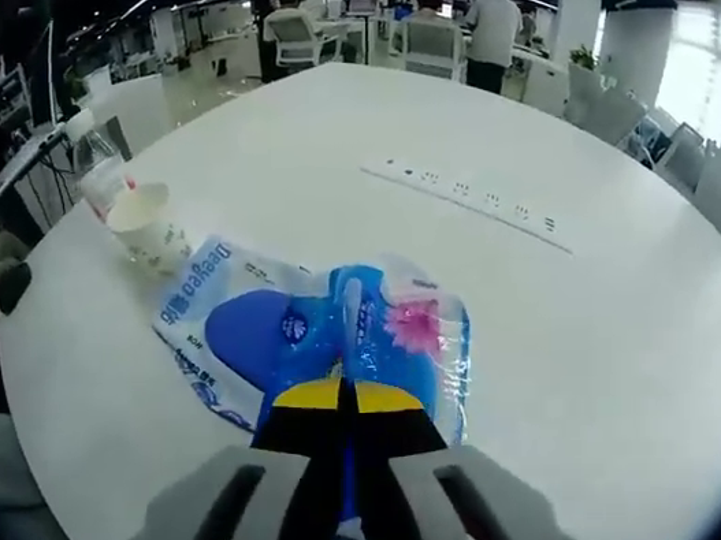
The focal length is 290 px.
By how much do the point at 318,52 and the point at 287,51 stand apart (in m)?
0.32

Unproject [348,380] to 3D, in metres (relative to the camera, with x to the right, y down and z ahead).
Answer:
(-0.005, 0.043, 0.107)

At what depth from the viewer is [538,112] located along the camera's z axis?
597mm

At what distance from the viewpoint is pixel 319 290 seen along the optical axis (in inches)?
8.96

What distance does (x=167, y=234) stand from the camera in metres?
0.20

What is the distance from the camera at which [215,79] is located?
12.036 ft

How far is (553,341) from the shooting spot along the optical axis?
216mm

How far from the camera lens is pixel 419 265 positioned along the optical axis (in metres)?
0.27

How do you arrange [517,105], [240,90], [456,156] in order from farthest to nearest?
[240,90]
[517,105]
[456,156]

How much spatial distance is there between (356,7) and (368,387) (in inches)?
151.91

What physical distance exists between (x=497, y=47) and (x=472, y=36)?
0.23m

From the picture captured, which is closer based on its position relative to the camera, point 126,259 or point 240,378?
point 240,378

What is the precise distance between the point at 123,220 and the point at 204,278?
0.303 feet

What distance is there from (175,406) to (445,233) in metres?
0.30

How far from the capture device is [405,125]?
46.2 cm

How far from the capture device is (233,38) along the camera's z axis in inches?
124.44

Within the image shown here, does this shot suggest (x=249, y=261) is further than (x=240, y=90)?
No

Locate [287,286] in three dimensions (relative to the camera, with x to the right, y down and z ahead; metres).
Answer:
(-0.059, 0.014, 0.232)

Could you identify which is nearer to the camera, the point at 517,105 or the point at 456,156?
the point at 456,156

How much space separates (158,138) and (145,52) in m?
4.81

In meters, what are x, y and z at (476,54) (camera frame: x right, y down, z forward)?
(0.999, -1.778, 1.768)

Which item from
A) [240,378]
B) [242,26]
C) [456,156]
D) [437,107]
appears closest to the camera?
[240,378]

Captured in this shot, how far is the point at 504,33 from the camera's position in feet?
4.96
